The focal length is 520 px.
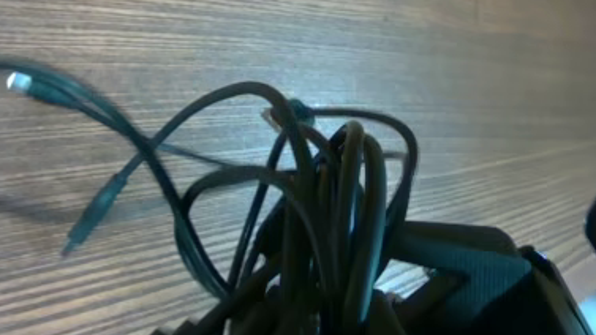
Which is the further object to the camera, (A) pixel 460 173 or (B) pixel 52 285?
(A) pixel 460 173

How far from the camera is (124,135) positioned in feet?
0.860

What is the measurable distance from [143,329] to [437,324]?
17.0 cm

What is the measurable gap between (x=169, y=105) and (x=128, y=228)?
0.066 metres

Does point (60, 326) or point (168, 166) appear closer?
point (60, 326)

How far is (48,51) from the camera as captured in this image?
239 millimetres

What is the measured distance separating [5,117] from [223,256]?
5.15 inches

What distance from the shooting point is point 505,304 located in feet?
0.508

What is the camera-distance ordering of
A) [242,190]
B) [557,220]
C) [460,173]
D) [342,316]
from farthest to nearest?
[557,220] → [460,173] → [242,190] → [342,316]

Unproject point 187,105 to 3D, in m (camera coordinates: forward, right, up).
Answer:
(0.280, -0.059, 0.034)

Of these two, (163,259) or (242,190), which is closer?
(163,259)

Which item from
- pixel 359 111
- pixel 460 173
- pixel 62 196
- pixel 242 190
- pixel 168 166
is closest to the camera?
pixel 62 196

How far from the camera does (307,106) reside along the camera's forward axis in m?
0.327

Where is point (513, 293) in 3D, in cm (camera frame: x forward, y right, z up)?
(15.5, 6.6, -3.9)

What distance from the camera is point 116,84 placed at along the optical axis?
25.8 centimetres

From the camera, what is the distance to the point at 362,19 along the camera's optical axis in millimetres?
351

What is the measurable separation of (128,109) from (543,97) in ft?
1.371

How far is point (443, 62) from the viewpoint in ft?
1.330

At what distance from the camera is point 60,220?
0.816 ft

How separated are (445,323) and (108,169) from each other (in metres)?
0.176

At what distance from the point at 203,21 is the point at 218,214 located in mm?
107

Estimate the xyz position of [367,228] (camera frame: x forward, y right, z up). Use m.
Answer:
(0.100, 0.014, -0.012)

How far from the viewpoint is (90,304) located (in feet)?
0.853
